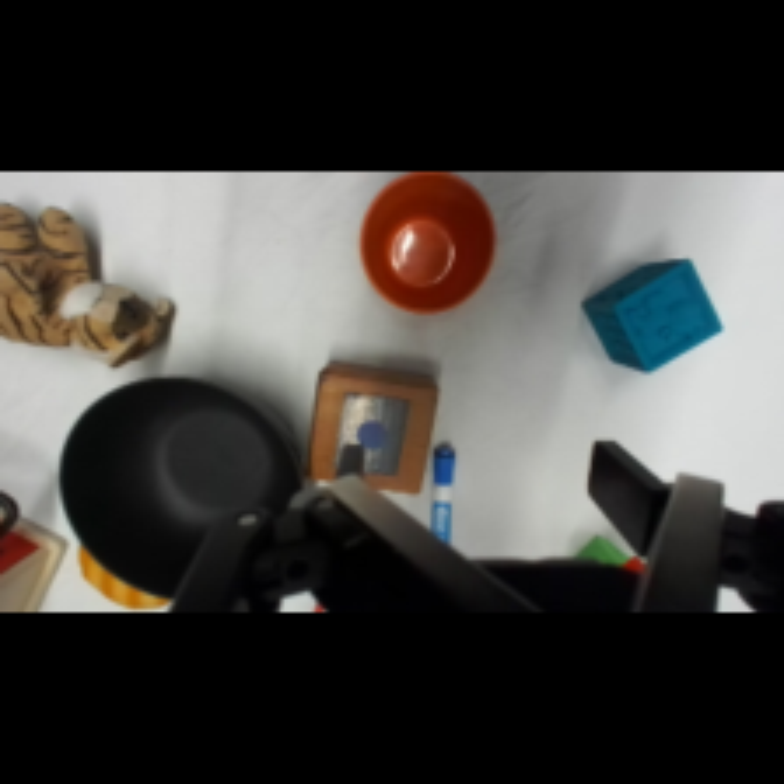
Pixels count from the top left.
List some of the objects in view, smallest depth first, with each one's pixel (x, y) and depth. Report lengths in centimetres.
teal cube: [652, 316]; 28.2 cm
tiger plush toy: [50, 295]; 29.4 cm
brown wooden box: [337, 383]; 30.7 cm
orange bowl: [428, 239]; 31.8 cm
blue marker: [442, 491]; 35.1 cm
black bowl: [148, 470]; 35.6 cm
green block: [600, 551]; 36.5 cm

